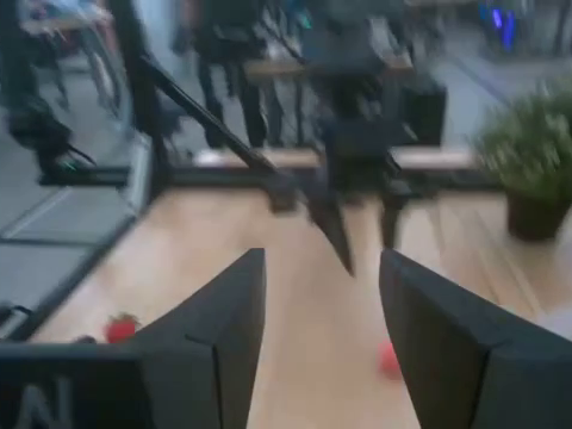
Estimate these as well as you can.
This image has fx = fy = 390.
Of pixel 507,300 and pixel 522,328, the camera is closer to pixel 522,328.
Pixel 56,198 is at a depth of 300.7 cm.
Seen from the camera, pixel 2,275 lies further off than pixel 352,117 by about 174.3 cm.
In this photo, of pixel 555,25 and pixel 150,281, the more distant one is pixel 555,25.
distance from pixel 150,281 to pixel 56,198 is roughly 299.0 cm
